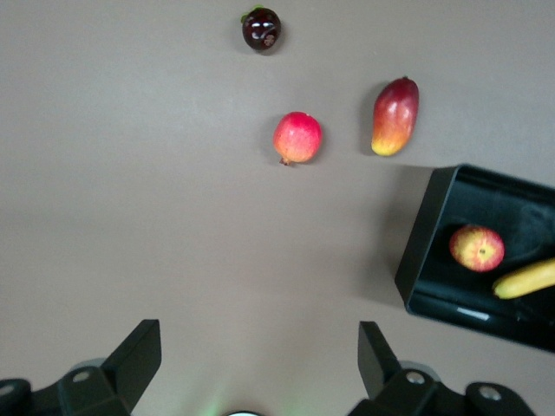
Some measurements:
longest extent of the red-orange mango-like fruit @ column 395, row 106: 5 inches.
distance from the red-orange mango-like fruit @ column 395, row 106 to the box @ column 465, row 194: 8 inches.
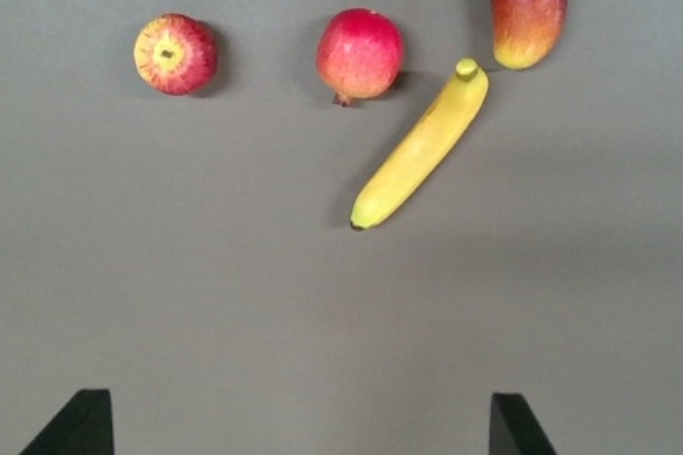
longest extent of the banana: 7 inches.
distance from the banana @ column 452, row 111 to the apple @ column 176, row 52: 10 inches.
